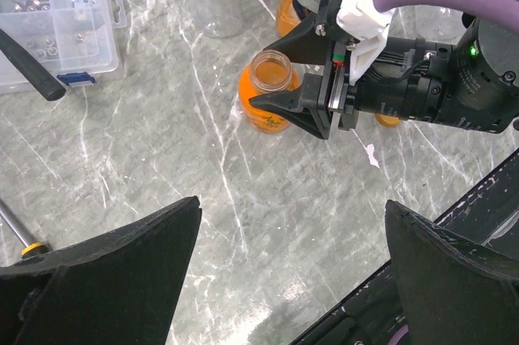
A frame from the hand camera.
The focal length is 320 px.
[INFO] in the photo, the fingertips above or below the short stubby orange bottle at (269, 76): below
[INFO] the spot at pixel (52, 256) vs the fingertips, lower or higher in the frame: lower
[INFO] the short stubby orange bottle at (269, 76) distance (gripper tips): 7 inches
